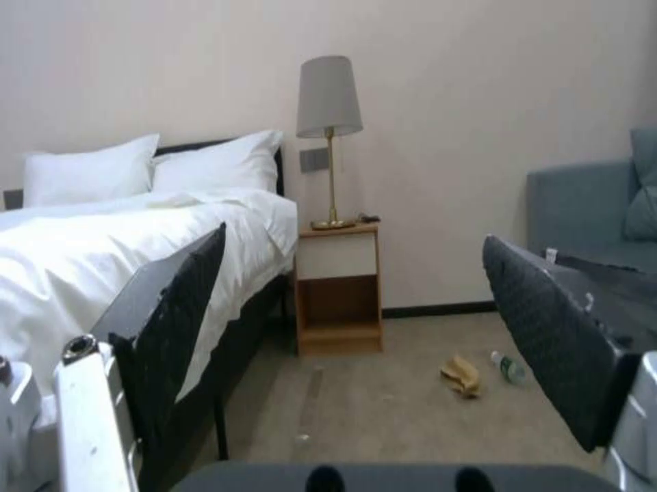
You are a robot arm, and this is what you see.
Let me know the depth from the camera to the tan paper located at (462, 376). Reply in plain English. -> The depth is 4 ft.
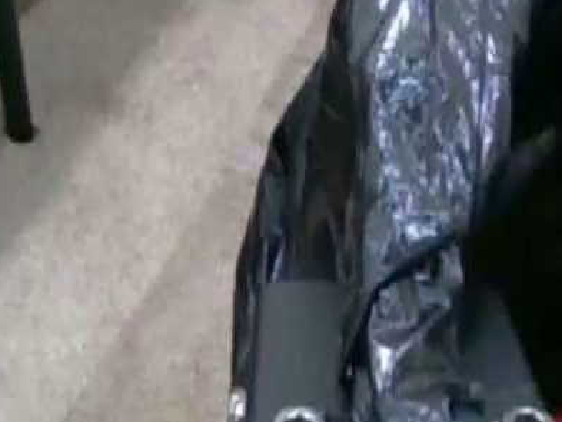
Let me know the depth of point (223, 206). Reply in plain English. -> The depth is 2 ft.
